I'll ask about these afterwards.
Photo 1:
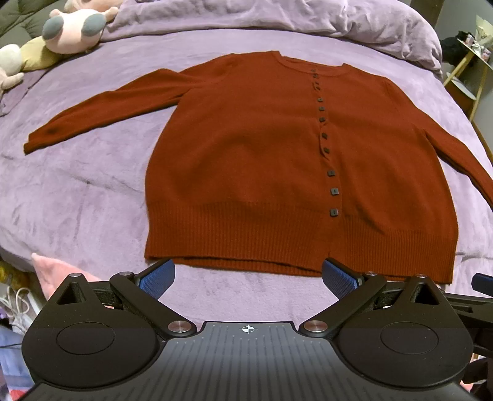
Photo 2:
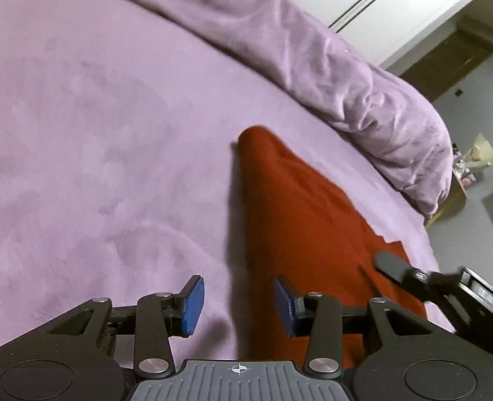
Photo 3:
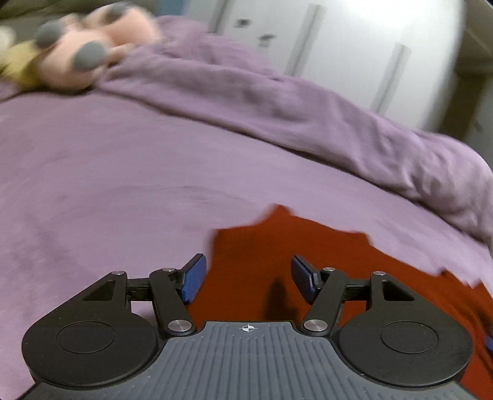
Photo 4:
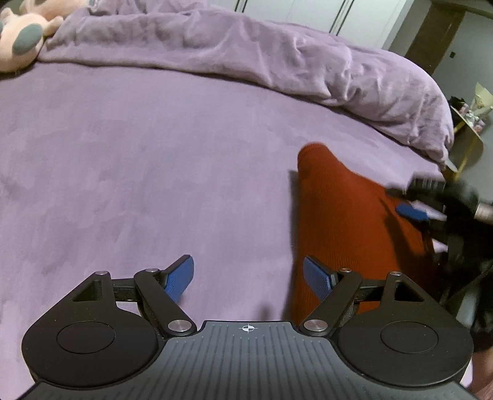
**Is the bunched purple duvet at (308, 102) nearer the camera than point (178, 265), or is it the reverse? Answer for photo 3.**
point (178, 265)

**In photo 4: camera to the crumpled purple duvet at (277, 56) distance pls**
48.5 cm or so.

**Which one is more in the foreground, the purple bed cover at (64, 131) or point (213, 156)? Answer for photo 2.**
The purple bed cover at (64, 131).

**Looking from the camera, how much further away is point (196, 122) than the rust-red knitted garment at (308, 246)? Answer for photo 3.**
Around 24.2 cm, I think.

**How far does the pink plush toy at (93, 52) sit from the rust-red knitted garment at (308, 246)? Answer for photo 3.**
It's about 66.2 cm.

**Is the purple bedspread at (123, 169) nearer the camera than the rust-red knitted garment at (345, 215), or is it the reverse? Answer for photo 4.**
Looks like the rust-red knitted garment.

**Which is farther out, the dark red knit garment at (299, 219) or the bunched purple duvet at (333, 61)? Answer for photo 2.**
The bunched purple duvet lies farther out.

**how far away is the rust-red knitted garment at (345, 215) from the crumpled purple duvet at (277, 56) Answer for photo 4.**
Around 46.6 cm.

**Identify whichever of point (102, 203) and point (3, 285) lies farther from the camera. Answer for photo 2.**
Point (102, 203), by depth.

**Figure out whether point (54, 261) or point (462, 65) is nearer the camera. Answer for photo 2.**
Point (54, 261), it seems.

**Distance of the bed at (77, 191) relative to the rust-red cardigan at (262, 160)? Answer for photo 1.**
I'd say 28.8 cm.

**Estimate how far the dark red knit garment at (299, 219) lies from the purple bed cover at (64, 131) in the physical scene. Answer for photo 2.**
Roughly 19.5 cm in a straight line.

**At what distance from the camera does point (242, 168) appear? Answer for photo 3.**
35.0 cm, roughly.

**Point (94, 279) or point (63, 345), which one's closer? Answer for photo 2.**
That's point (63, 345).

